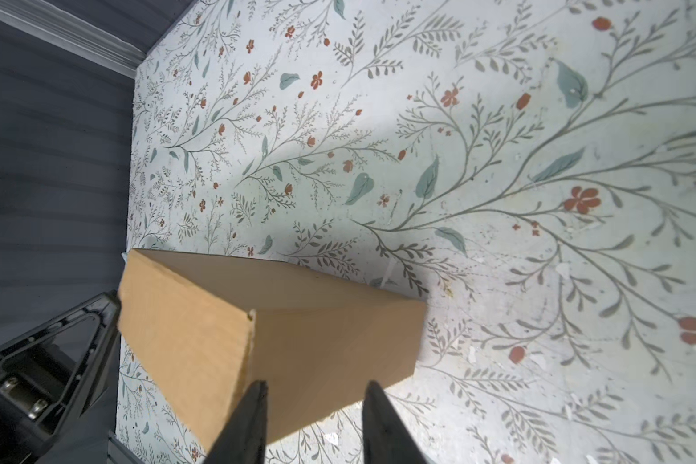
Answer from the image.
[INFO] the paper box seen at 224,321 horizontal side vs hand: left
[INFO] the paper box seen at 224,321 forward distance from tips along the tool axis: 2.7 cm
